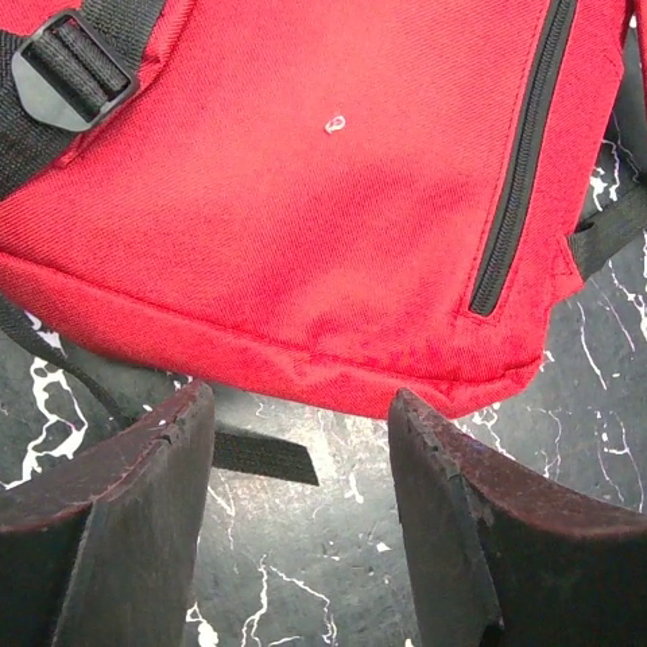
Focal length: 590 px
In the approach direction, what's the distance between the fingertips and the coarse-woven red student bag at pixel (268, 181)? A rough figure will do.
Around 0.09 metres

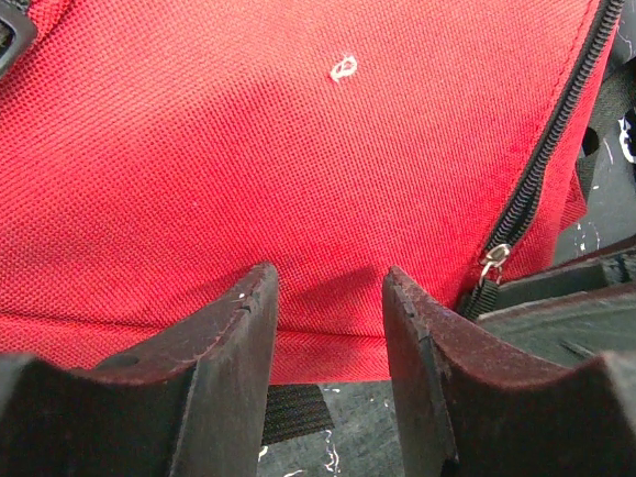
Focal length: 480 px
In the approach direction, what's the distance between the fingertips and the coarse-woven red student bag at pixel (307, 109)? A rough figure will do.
Around 0.02 metres

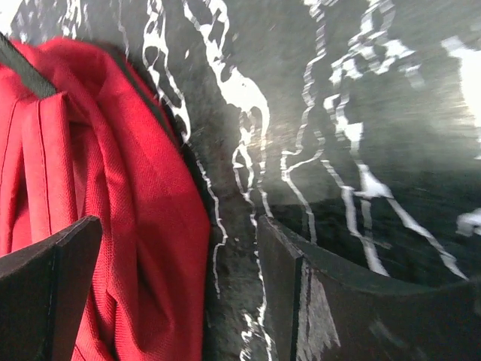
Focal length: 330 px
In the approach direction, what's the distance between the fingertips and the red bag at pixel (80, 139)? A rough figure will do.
Around 0.05 metres

